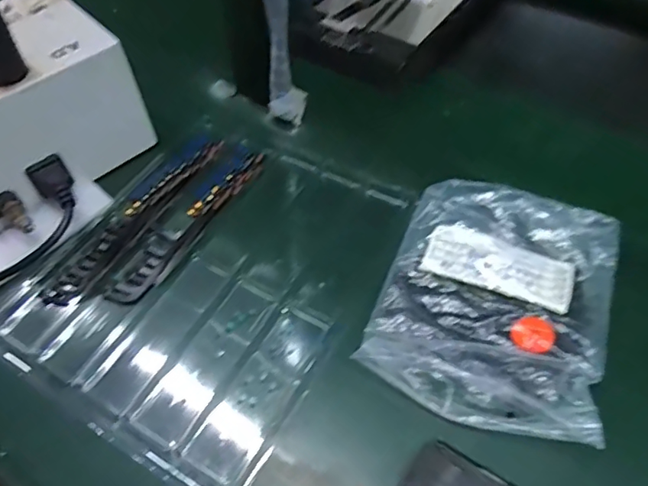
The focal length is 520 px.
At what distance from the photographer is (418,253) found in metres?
0.379

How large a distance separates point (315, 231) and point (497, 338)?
0.494 feet

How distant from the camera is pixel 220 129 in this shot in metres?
0.474

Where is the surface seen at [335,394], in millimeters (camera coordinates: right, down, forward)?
(7, 98, 332)

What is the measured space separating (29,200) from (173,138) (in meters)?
0.129

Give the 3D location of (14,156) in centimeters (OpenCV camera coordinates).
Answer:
(-22.9, -6.4, 38.1)

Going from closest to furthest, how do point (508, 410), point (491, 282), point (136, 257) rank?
point (508, 410)
point (491, 282)
point (136, 257)

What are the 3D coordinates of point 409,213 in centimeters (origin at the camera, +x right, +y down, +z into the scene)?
(6.7, -2.3, 41.0)

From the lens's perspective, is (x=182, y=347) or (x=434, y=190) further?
(x=434, y=190)

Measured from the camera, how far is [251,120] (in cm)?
47.8

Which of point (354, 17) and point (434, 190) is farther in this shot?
point (354, 17)

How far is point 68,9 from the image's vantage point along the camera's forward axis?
1.314ft

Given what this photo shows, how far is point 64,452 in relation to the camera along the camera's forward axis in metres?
0.303

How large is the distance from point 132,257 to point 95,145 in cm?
10.8

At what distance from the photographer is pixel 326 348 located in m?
0.349

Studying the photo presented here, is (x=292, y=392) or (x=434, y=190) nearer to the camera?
(x=292, y=392)

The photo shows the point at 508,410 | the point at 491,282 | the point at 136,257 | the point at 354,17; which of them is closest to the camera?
the point at 508,410

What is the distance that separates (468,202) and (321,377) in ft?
0.543

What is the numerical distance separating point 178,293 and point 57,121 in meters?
0.161

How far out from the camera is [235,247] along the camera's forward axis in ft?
1.287

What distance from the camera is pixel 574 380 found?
0.314 m

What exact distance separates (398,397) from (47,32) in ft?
1.213

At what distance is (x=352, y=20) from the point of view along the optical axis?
0.536m
